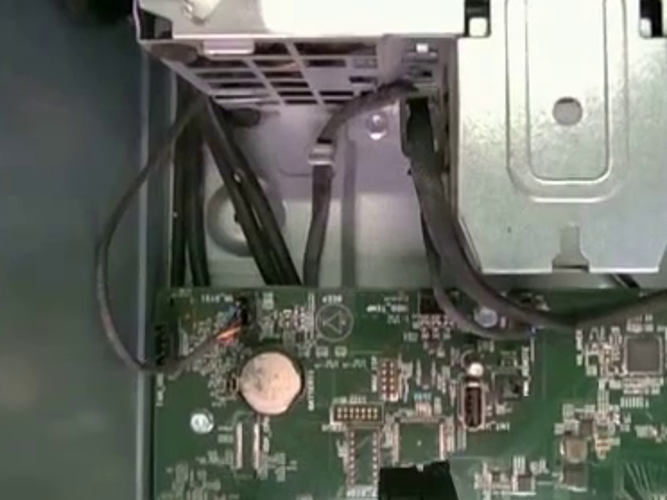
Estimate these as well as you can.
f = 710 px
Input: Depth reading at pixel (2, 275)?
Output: around 6.1 inches
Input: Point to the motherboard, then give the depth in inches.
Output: (524, 411), 9.3 inches
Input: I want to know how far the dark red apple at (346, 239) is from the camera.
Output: dark red apple not visible
